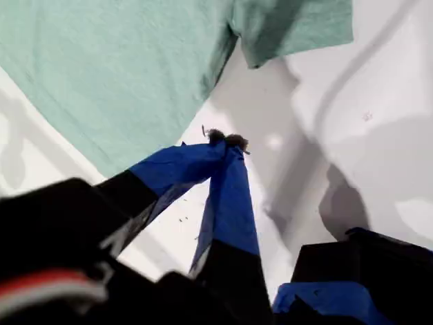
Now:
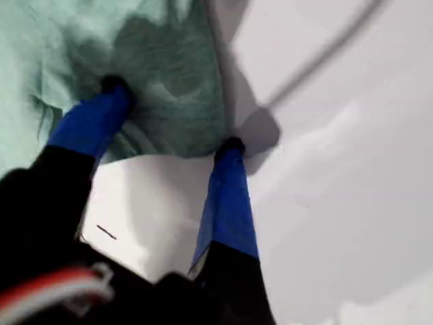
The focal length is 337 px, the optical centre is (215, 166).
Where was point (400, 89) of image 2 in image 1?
out of view
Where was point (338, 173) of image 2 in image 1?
out of view
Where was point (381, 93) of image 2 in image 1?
out of view
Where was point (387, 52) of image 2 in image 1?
out of view
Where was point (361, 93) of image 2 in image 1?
out of view
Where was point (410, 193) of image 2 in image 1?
out of view
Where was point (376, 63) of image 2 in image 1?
out of view
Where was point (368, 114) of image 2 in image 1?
out of view
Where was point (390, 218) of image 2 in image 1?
out of view
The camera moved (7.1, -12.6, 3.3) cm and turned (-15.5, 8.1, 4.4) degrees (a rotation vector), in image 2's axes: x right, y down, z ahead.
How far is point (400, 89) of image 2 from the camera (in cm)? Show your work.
Same point in image 1: out of view, so can't triangulate
Estimated depth: about 14.9 cm
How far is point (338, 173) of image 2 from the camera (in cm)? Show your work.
Same point in image 1: out of view, so can't triangulate
Estimated depth: about 18.2 cm
